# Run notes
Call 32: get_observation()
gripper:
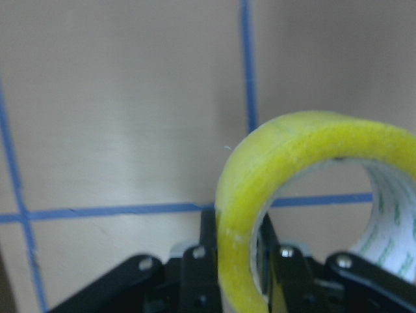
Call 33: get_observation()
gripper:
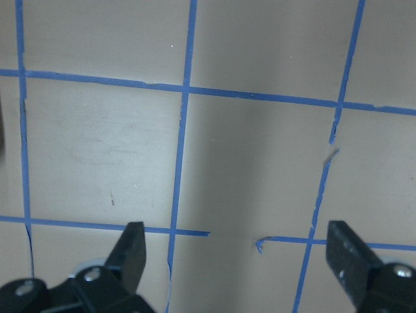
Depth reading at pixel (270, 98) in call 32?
Approx. 11.8 inches.
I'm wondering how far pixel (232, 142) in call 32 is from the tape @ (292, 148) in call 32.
Approx. 7.3 inches.
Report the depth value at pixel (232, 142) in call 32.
Approx. 12.2 inches.
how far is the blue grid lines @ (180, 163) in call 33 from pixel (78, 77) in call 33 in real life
Approx. 7.7 inches.
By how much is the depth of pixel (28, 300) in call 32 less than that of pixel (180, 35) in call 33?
3.5 inches.
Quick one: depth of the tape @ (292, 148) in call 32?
Approx. 5.0 inches.
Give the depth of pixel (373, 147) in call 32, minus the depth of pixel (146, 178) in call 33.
-14.1 inches.
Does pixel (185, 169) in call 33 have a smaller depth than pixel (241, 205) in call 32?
No.
